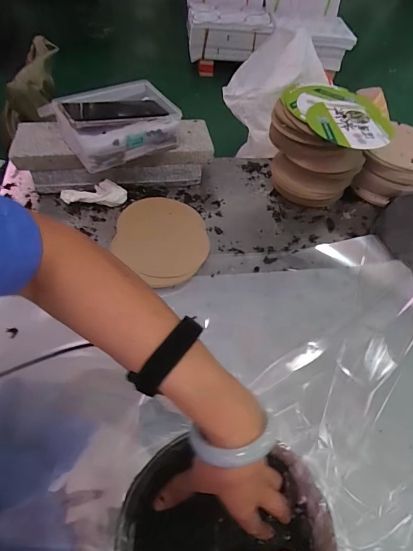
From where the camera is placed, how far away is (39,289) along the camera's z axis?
1.024 feet

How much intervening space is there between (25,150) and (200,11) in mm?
2032

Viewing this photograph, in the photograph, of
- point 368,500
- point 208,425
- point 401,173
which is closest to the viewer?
point 208,425

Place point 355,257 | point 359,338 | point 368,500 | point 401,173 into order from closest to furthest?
point 368,500
point 359,338
point 355,257
point 401,173

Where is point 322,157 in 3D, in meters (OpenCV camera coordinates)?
(0.204, -0.207, 0.640)

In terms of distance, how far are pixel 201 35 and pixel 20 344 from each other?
2168 mm

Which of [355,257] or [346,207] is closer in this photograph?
[355,257]

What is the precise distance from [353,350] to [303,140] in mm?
352

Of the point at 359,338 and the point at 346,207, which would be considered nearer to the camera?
the point at 359,338

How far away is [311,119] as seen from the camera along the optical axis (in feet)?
1.952

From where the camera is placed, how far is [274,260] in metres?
0.608

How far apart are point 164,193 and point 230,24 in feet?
6.159

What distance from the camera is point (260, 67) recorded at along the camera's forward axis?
4.185ft

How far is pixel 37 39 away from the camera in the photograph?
4.720ft

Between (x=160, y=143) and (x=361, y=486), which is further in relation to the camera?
(x=160, y=143)

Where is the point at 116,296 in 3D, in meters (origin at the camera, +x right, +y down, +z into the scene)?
(-0.075, 0.018, 0.303)

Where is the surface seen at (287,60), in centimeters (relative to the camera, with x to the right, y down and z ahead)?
(26.3, -70.0, 118.7)

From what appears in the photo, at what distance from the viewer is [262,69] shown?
4.179 feet

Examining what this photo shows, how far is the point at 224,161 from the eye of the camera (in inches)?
30.31

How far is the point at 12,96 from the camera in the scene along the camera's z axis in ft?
4.630

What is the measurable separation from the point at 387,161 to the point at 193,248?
413 millimetres

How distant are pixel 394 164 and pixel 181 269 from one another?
1.486 ft

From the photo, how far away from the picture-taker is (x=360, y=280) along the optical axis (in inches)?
23.21
